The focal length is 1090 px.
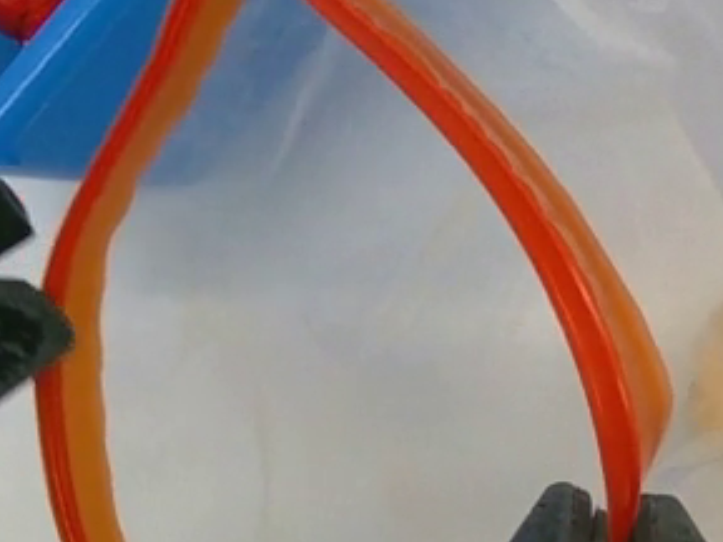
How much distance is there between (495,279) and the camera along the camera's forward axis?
1.318 feet

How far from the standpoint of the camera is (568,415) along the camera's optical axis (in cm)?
38.0

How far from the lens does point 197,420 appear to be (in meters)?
0.46

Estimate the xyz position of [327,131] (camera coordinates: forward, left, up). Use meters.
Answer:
(0.447, 0.010, 0.054)

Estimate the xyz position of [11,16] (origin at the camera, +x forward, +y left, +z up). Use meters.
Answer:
(0.511, 0.139, 0.104)

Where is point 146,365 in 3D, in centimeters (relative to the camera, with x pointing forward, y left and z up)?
(47.5, 8.4, -4.0)

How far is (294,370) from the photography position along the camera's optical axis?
44.4 cm

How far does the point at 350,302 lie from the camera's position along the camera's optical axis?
1.430 ft

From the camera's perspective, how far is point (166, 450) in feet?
1.53

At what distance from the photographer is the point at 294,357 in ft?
1.46

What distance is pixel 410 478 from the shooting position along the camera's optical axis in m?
0.41

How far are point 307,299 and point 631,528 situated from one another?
1.086 feet

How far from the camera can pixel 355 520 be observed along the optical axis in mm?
423

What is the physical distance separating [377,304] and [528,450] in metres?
0.08
